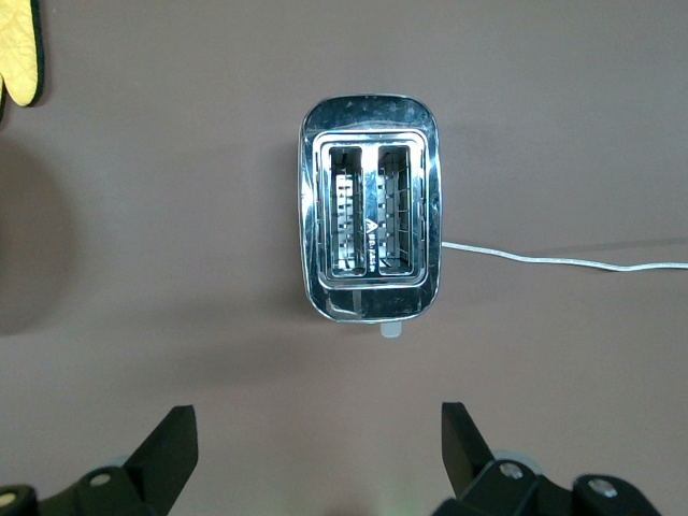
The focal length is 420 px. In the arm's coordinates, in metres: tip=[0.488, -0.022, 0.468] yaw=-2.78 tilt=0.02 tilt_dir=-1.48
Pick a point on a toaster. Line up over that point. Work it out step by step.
Toaster: pixel (370, 209)
Going straight down, the gripper lands at: (332, 289)
Gap right in the picture: about 0.043 m
Gap up in the picture: about 0.088 m
Picture right, in the arm's axes = (cos(yaw), sin(yaw)) = (cos(-2.78), sin(-2.78)) = (-0.935, -0.354)
Picture up, in the arm's axes = (-sin(yaw), cos(yaw)) = (0.354, -0.935)
Move = gap right * picture right + gap up * picture up = 0.043 * (-0.935, -0.354) + 0.088 * (0.354, -0.935) = (-0.009, -0.098) m
Target = tip + move = (0.488, -0.022) + (-0.009, -0.098) = (0.479, -0.120) m
Distance to move = sqrt((-0.009)^2 + (-0.098)^2) = 0.098 m
Lined up before the move (within 0.02 m)? 0.098 >= 0.02, so no
